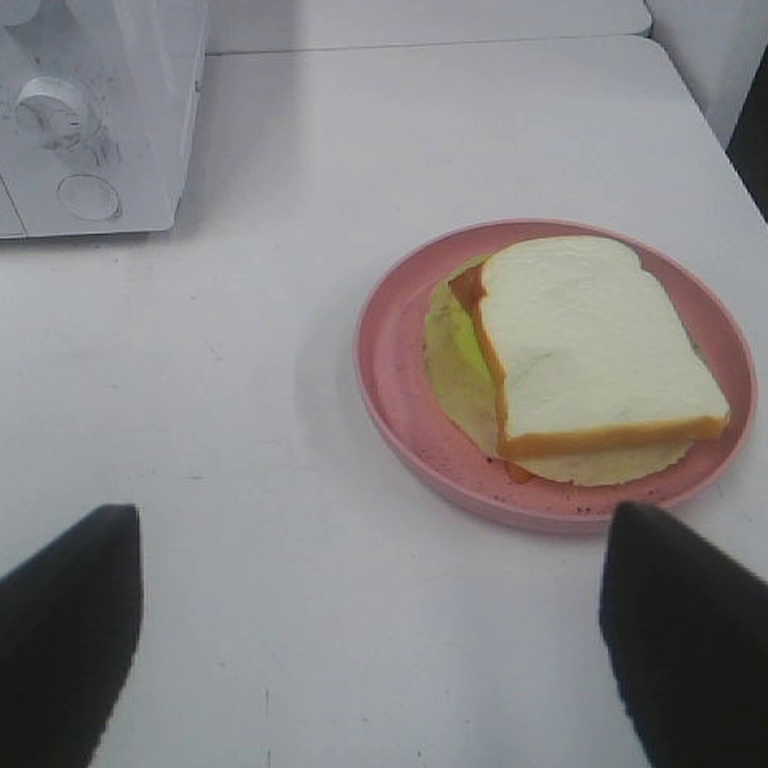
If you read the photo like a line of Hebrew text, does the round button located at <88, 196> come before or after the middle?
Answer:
after
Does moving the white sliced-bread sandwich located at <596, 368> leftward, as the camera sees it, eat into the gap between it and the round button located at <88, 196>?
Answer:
yes
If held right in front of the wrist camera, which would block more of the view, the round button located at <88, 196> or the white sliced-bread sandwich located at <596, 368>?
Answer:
the white sliced-bread sandwich
